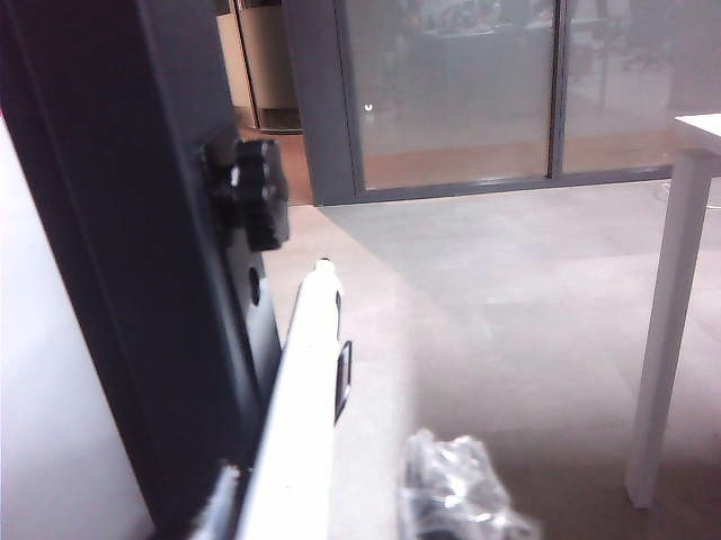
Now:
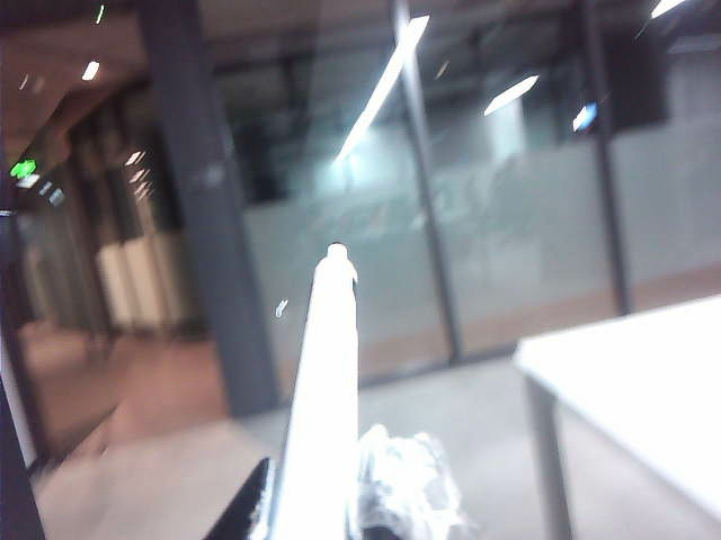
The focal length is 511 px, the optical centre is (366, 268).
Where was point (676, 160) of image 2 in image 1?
out of view
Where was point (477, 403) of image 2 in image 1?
[561, 221]
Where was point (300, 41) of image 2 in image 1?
out of view
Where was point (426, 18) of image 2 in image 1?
out of view
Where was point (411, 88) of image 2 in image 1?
out of view
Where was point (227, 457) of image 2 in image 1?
[304, 233]
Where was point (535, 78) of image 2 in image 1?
out of view
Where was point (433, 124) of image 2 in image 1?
out of view
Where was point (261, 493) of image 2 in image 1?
on the gripper
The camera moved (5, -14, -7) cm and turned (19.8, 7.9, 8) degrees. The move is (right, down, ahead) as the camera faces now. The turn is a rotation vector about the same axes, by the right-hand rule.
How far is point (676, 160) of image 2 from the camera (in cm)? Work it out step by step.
In image 1: out of view, so can't triangulate
Estimated depth ≈ 304.2 cm
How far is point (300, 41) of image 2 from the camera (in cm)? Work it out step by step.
In image 1: out of view, so can't triangulate
Estimated depth ≈ 272.9 cm
